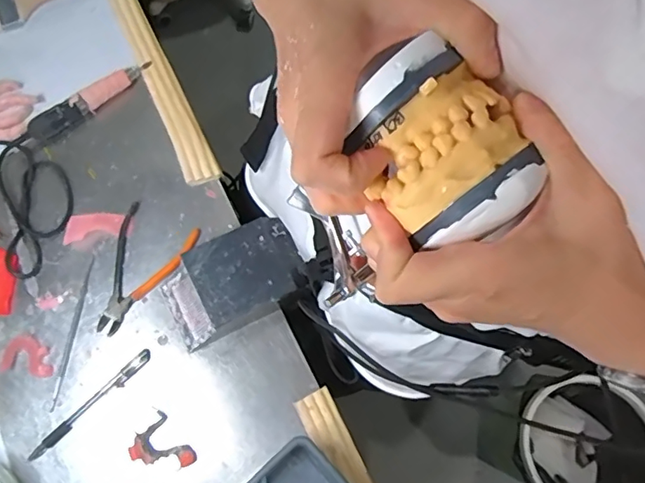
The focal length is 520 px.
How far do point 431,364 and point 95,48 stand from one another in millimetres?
571

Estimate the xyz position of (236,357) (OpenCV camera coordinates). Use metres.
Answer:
(-0.096, 0.128, 0.558)

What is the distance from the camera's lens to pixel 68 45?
0.651m

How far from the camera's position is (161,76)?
63.5 cm

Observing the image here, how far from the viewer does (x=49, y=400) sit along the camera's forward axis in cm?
51.0

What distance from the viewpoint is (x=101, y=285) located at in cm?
55.9

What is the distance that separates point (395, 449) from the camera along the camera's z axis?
1313 mm

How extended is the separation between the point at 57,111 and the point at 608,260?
0.583m

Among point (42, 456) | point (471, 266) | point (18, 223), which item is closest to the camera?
point (471, 266)

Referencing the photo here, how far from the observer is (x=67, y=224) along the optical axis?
562 mm

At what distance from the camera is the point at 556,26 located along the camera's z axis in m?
0.182

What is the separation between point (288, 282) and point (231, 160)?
97.7 cm

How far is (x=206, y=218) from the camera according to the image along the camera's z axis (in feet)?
1.959

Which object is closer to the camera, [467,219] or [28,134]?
[467,219]

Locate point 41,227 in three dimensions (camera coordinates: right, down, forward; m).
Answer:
(-0.325, -0.017, 0.565)

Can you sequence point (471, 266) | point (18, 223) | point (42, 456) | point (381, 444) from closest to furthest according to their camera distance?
point (471, 266) → point (42, 456) → point (18, 223) → point (381, 444)

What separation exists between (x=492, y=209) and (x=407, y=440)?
4.038 ft

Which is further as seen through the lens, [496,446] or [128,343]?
[496,446]

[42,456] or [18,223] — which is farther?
[18,223]

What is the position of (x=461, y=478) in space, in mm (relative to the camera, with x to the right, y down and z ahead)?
(343, 595, 1330)

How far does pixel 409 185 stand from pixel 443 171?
0.015 m

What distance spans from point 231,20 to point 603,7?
5.213 feet

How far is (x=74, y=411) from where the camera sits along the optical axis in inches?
20.22
